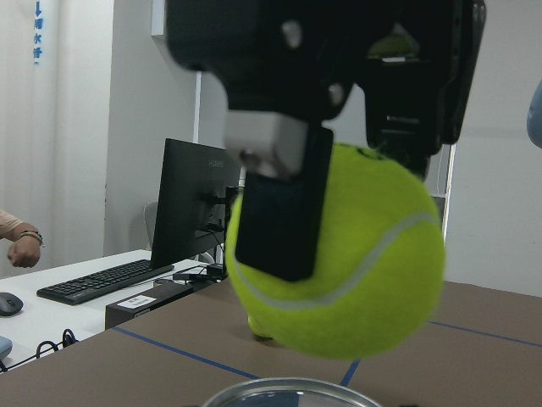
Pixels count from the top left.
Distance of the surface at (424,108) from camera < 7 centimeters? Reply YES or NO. NO
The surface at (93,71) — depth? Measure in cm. 214.9 centimeters
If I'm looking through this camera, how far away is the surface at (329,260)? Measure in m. 0.101 meters
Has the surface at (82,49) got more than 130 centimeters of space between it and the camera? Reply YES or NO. YES
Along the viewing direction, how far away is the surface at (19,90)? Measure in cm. 221.1 centimeters
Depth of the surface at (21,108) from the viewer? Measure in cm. 222.0 centimeters
